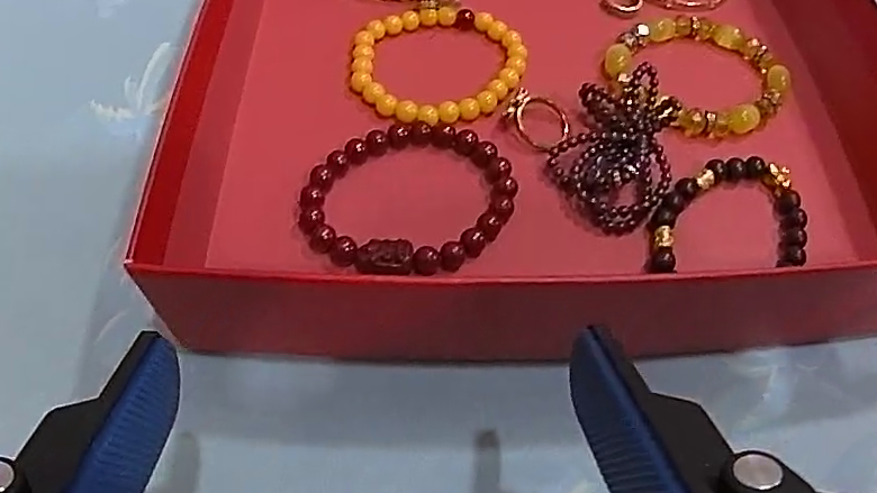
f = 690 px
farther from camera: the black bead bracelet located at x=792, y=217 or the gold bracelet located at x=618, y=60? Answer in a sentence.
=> My answer is the gold bracelet.
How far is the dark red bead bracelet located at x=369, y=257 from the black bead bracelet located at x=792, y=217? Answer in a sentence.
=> That's roughly 5.5 inches.
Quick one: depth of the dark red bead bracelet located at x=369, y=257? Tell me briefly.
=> Looks like 7.7 inches.
